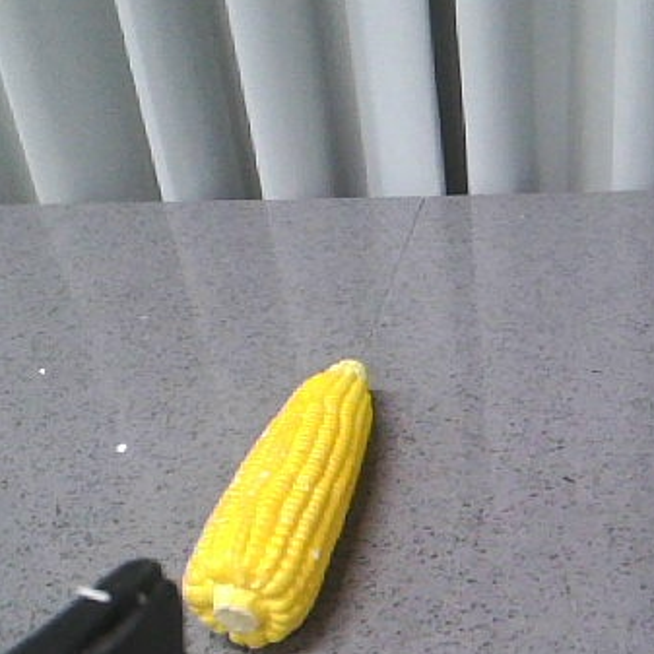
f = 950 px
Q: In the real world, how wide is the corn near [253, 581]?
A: 4.8 cm.
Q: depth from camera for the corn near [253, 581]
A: 35.1 cm.
